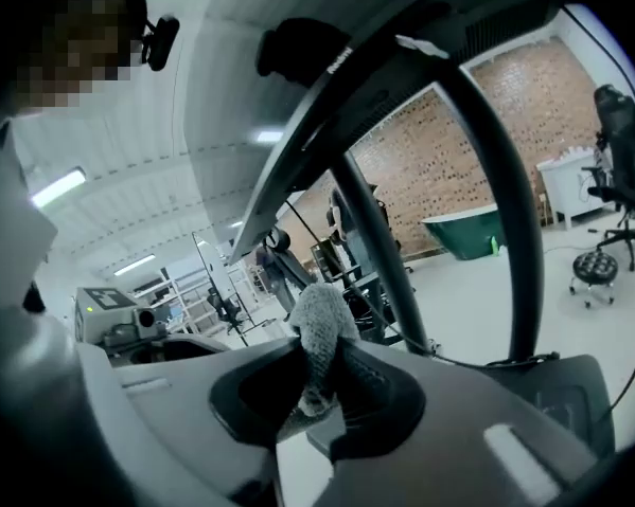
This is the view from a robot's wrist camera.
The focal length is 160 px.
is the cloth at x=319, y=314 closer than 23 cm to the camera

yes

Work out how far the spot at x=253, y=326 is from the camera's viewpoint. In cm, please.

284.8

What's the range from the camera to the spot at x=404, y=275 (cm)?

24.9

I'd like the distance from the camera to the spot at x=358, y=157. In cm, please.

273.9

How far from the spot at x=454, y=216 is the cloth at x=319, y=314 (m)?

2.451

